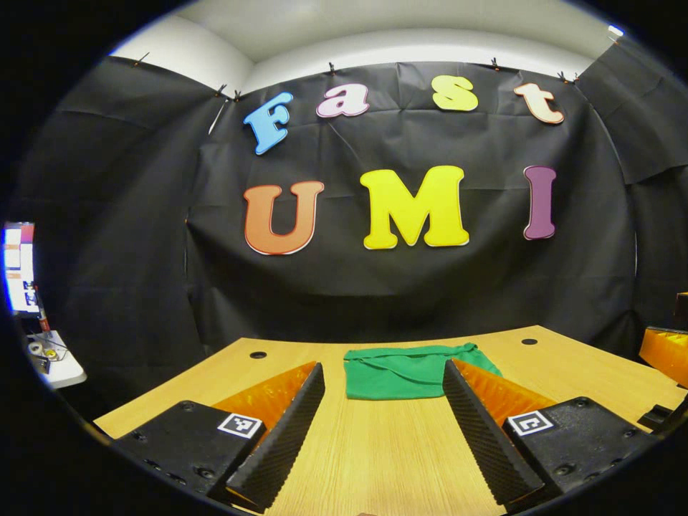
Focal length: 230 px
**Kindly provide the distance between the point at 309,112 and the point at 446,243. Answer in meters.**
Roughly 0.789 m

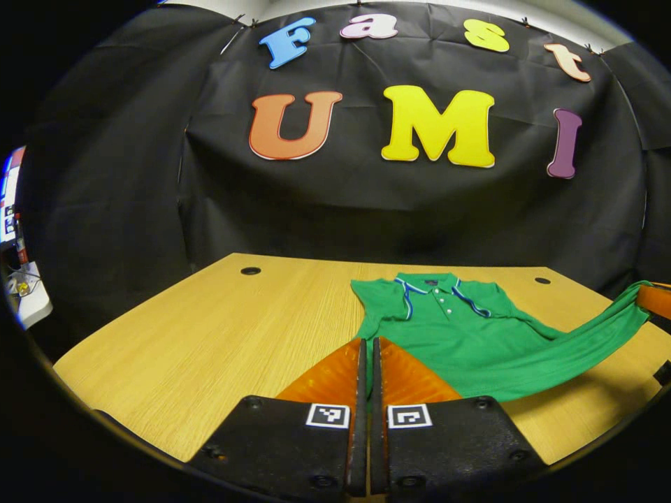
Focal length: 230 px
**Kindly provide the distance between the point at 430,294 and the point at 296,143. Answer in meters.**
Roughly 0.611 m

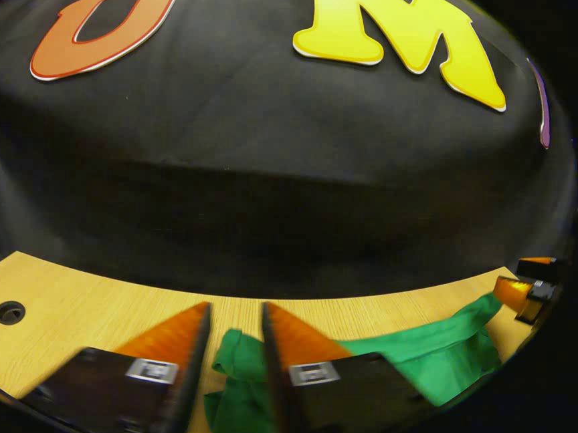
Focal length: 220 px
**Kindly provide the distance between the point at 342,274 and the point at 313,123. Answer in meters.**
Roughly 0.201 m

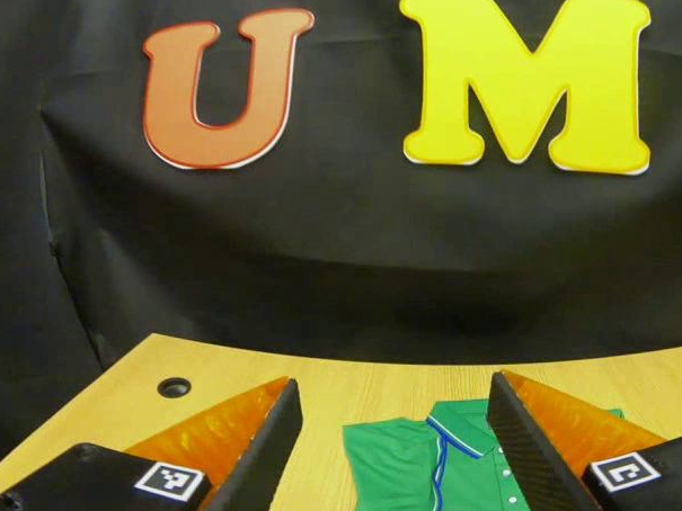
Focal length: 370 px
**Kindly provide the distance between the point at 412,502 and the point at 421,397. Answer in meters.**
Roughly 0.196 m

